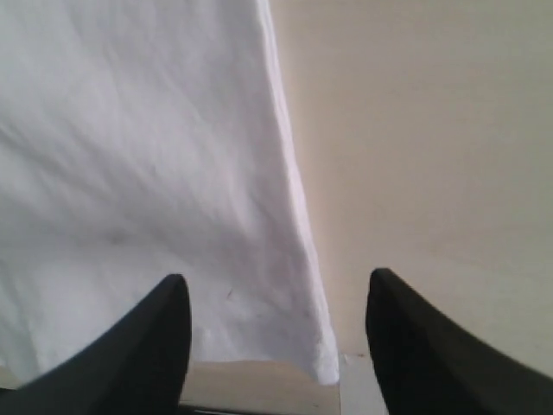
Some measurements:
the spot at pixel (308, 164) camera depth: 14.0 cm
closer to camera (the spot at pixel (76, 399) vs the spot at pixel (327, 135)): The spot at pixel (76, 399)
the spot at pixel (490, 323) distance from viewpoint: 16.2 cm
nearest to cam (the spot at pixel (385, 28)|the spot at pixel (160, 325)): The spot at pixel (160, 325)
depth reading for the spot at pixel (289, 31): 11.9 cm
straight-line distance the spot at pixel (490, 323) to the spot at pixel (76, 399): 15.0 cm
